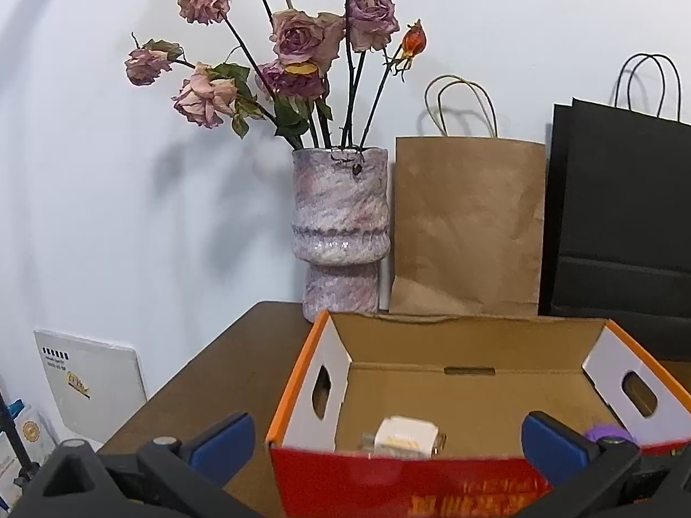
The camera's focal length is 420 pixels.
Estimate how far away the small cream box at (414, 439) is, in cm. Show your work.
Real size ≈ 4.7 cm
Edges: (375, 434), (438, 443)
Apparent size = √((438 − 375)² + (443 − 434)²) = 64 px
Depth = focal length × real size / apparent size = 420 × 4.7 / 64 = 30.8 cm
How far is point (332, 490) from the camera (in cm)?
24.9
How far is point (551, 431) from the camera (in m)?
0.118
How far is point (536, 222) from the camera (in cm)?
52.7
